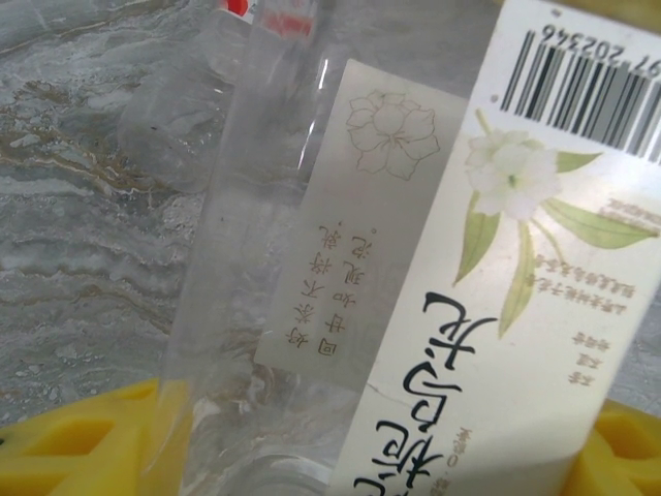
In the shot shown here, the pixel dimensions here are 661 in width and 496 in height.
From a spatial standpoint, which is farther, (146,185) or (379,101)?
(146,185)

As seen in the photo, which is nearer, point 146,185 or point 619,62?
point 619,62

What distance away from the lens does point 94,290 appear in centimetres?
22.7

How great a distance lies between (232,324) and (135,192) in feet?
0.358

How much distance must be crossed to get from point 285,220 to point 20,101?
0.650 feet

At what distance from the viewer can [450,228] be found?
5.2 cm

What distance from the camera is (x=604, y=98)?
0.159 feet

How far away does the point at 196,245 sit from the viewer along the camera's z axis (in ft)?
0.809

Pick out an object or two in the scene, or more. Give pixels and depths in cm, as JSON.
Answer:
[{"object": "barcode", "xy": [589, 88], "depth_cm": 4.8}, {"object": "white flower", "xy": [511, 171], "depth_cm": 5.0}]

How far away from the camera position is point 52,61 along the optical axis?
0.938 ft

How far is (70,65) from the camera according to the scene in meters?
0.287

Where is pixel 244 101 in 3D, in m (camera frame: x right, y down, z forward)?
(-0.061, -0.098, 0.269)

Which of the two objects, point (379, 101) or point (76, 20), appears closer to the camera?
point (379, 101)

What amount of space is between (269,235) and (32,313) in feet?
0.436

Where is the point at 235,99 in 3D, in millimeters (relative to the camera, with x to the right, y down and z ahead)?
(-66, -99, 268)

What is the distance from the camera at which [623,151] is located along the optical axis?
5.0 cm

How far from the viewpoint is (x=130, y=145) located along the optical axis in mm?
233

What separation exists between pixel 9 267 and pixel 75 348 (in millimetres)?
62
